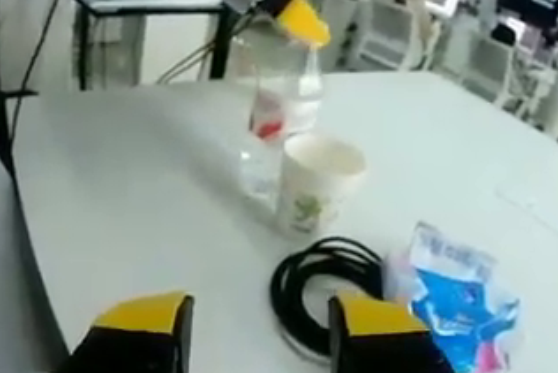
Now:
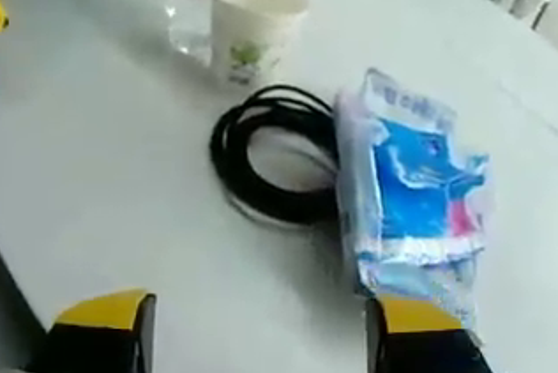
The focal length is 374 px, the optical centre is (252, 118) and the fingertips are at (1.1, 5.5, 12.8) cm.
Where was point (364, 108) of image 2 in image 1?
[410, 265]
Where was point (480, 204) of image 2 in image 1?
[508, 343]
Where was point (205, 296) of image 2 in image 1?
out of view
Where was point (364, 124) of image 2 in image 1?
[407, 282]
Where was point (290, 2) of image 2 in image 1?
[351, 162]
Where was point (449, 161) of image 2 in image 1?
[484, 306]
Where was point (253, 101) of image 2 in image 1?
[312, 249]
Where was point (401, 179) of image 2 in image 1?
[435, 329]
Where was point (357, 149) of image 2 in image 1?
[399, 300]
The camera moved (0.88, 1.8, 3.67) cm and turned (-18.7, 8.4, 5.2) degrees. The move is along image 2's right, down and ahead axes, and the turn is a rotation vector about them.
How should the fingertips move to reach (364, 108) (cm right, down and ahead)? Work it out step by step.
Match in image 1: (410, 265)
Lens distortion: too large to triangulate
Estimated depth ≈ 20.6 cm
Right of the camera = (x − centre x) × depth / focal length = (364 − 252) × 20.6 / 374 = 6.2 cm
Down from the camera = (y − centre y) × depth / focal length = (108 − 118) × 20.6 / 374 = -0.6 cm
Offset = (right, down, depth) − fingertips = (6.2, -0.6, 20.6) − (1.1, 5.5, 12.8) = (5.1, -6.1, 7.8) cm
Between the fingers? no
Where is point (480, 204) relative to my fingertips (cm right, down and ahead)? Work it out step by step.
Match in image 1: (508, 343)
Lens distortion: too large to triangulate
Estimated depth ≈ 24.4 cm
Right of the camera ≈ 17.4 cm
Down from the camera ≈ 6.6 cm
Offset = (right, down, depth) − fingertips = (17.4, 6.6, 24.4) − (1.1, 5.5, 12.8) = (16.3, 1.1, 11.6) cm
Between the fingers? no
